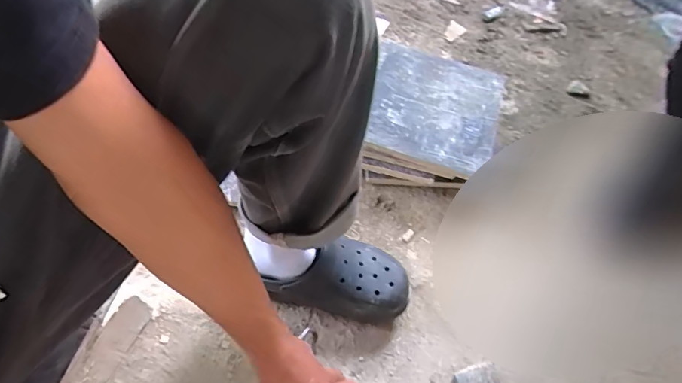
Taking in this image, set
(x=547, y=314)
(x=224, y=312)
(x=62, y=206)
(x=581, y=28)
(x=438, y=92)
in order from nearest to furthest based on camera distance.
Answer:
(x=62, y=206) → (x=224, y=312) → (x=547, y=314) → (x=438, y=92) → (x=581, y=28)

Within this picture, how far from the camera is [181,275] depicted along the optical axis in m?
0.332

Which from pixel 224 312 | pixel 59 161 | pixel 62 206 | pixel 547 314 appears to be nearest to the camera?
pixel 59 161

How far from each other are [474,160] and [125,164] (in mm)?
601

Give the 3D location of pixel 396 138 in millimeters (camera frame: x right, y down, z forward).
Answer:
(95, -91, 751)

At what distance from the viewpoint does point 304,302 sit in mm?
659

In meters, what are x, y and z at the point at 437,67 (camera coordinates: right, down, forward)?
(0.185, -0.238, 0.846)

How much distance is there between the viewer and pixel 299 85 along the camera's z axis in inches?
10.57

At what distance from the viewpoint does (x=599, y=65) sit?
1.097 m

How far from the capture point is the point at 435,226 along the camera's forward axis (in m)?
0.766

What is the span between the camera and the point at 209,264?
1.060ft

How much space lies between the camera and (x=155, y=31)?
0.262m

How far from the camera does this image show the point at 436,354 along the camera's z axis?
0.662 metres

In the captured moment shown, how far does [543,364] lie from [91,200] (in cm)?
66.6

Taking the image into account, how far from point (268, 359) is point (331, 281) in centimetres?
22.0

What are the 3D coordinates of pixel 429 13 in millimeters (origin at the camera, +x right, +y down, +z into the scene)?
(220, -443, 1093)

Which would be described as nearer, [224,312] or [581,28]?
[224,312]

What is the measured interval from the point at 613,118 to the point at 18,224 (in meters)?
1.101

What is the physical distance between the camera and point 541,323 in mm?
709

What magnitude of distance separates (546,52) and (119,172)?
3.686 feet

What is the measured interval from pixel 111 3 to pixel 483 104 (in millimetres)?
675

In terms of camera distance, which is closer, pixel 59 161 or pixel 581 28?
pixel 59 161
